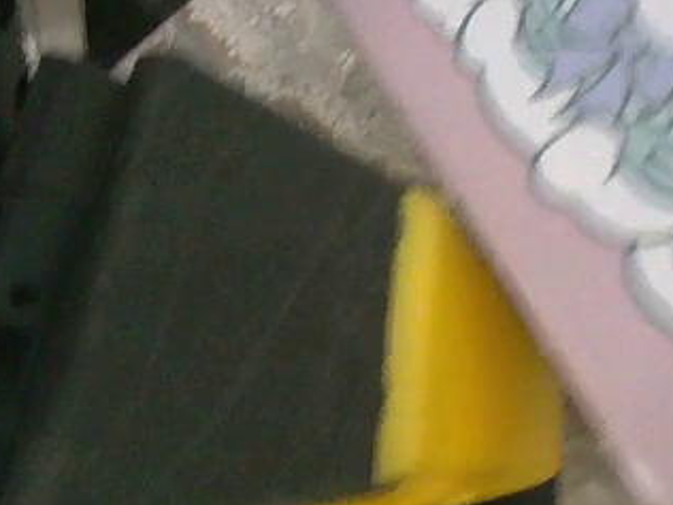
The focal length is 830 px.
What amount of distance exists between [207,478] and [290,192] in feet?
0.107

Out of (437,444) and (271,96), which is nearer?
(437,444)

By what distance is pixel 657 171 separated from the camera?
0.092m

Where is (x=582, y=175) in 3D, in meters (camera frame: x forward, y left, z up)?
(0.096, -0.029, 0.009)

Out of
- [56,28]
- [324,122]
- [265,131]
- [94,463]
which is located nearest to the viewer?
[94,463]

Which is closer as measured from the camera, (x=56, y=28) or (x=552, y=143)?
(x=552, y=143)

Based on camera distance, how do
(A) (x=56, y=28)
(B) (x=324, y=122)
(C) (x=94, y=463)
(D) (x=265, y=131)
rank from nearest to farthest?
(C) (x=94, y=463), (D) (x=265, y=131), (A) (x=56, y=28), (B) (x=324, y=122)

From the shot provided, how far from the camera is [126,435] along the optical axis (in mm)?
75

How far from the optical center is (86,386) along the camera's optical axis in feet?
0.251

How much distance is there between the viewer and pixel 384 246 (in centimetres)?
9.2

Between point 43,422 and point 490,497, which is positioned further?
point 490,497

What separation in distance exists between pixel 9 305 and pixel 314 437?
0.033 meters

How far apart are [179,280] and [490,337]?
0.119 ft

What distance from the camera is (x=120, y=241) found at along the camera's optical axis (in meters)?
0.084

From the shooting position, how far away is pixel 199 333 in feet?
0.267

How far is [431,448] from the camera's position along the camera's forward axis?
0.271 ft

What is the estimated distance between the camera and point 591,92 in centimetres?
10.1

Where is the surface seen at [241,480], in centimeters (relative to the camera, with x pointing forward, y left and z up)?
(7.6, 0.9, -2.1)

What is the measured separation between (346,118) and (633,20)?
0.115 meters

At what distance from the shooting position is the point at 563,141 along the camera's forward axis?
9.9cm

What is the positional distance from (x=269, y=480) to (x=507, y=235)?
0.133 ft

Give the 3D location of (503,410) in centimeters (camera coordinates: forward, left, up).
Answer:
(9.5, -1.9, -1.8)
